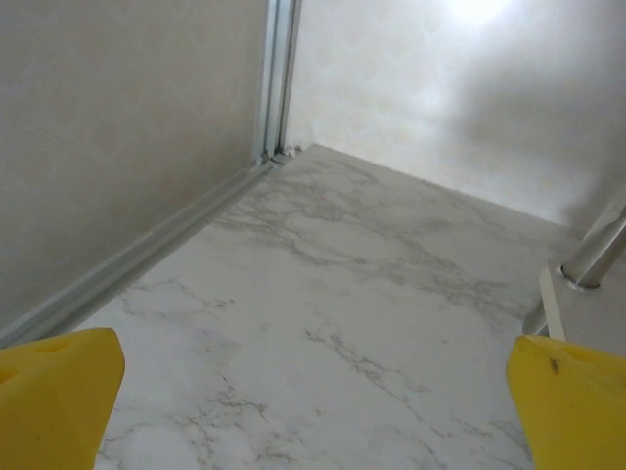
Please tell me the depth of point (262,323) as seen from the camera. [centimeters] 29.3
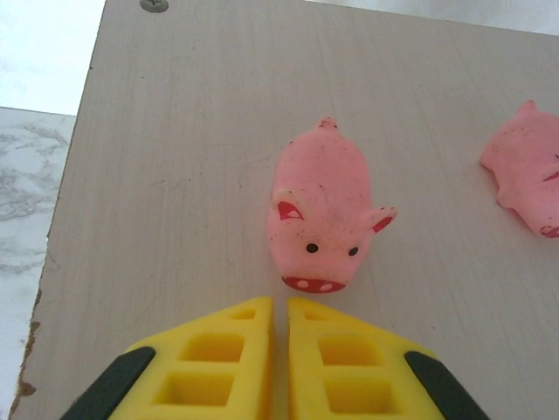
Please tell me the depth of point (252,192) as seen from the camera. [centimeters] 11.5
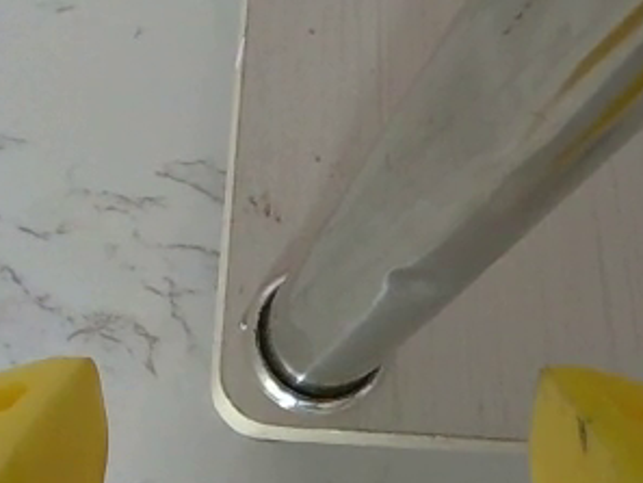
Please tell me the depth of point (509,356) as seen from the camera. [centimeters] 19.3
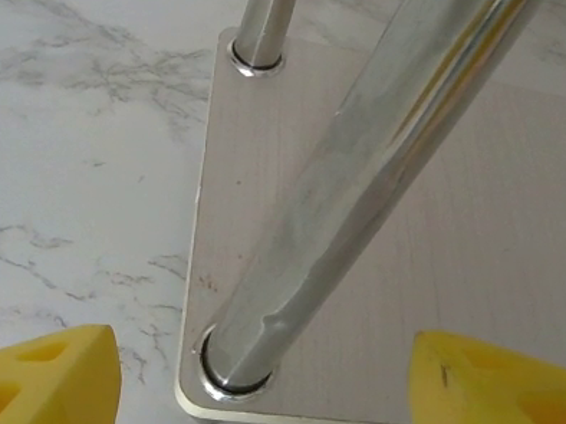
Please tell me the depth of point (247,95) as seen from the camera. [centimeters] 28.0
